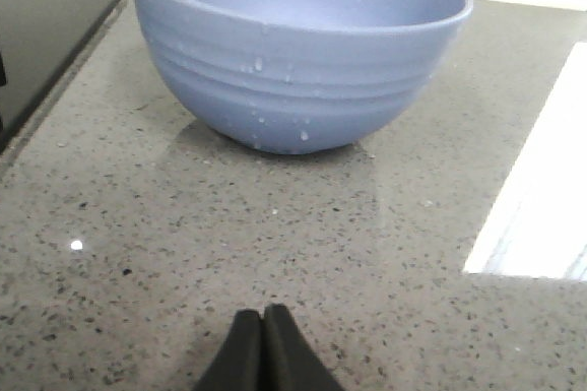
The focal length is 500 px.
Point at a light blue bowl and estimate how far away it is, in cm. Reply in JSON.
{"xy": [295, 64], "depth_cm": 17.7}
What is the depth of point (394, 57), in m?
0.182
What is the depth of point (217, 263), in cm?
18.1
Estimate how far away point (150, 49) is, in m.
0.215
